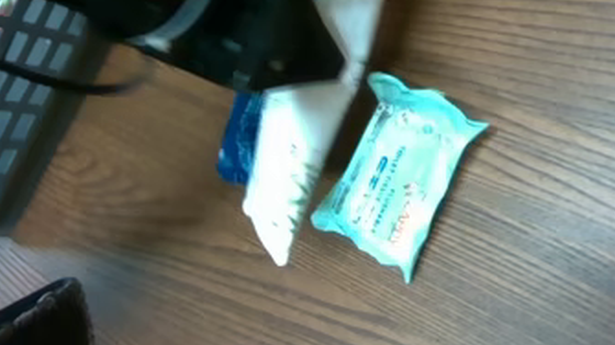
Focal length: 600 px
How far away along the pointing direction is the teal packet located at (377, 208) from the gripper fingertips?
25.8cm or so.
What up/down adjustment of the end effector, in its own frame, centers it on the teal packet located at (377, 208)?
Shift 16.2cm down.
